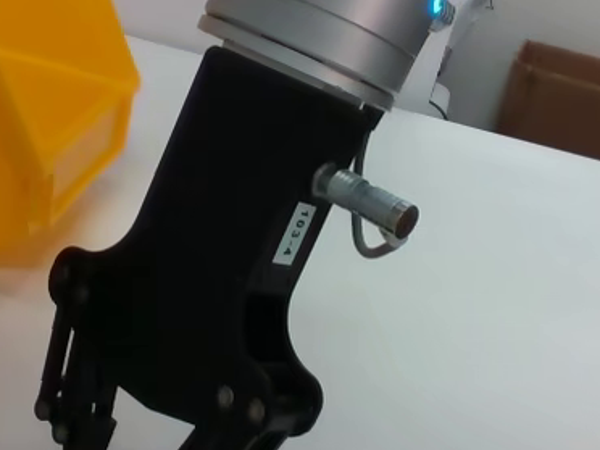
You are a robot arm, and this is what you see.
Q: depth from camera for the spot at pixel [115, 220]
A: Roughly 49.1 cm
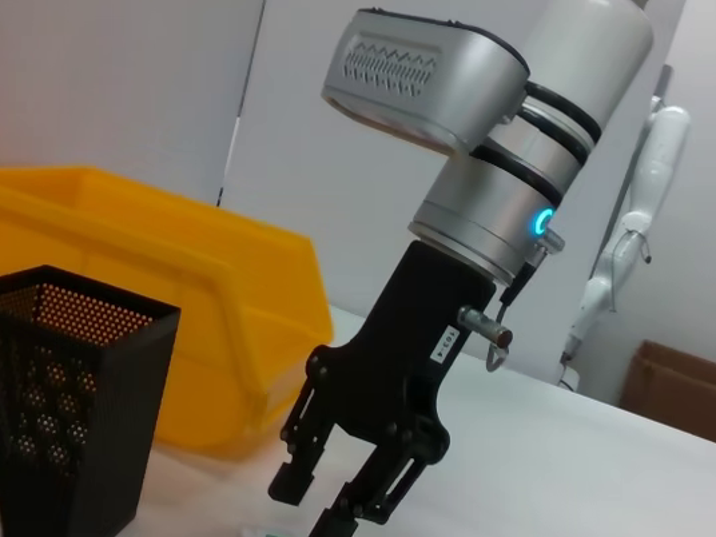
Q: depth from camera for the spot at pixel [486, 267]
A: Roughly 35.8 cm
